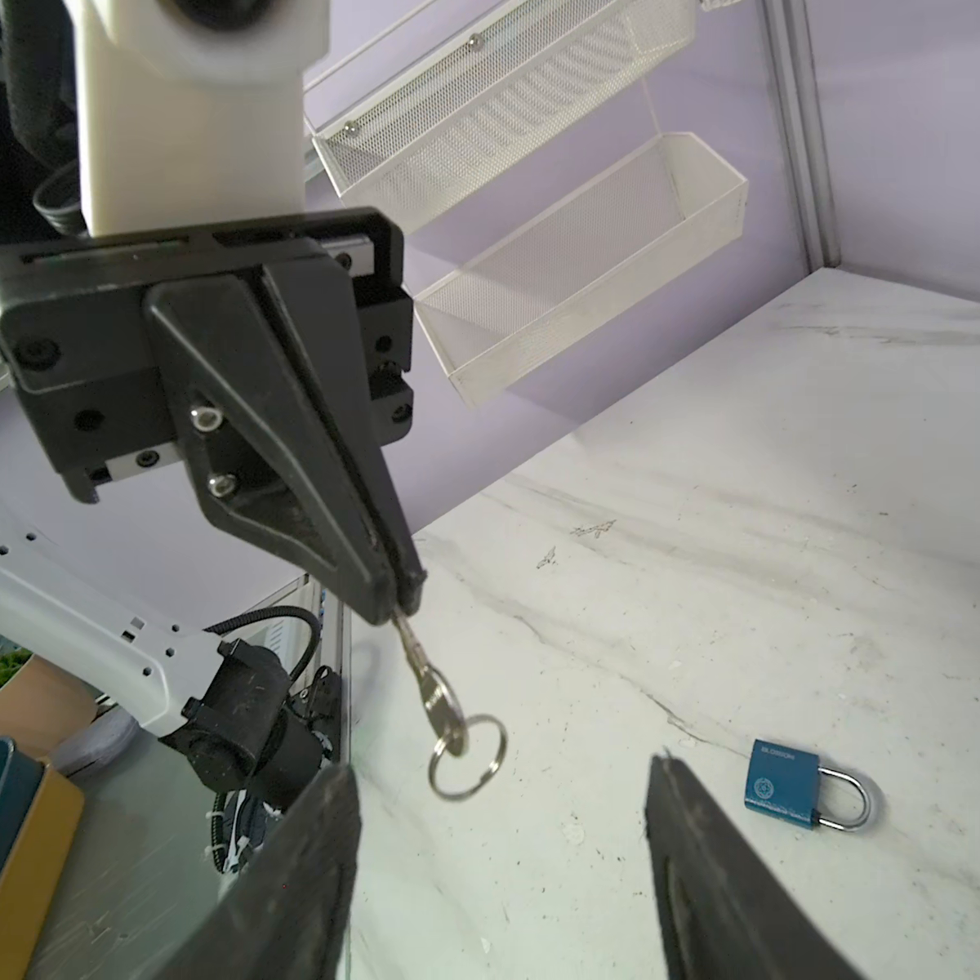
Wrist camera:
How far ahead of your fingertips is the blue padlock at 785,770, counting only the way the gripper faces?
0.147 m
Determine the left-right offset of the blue padlock at 785,770 from the fingertips.
0.169 m to the right
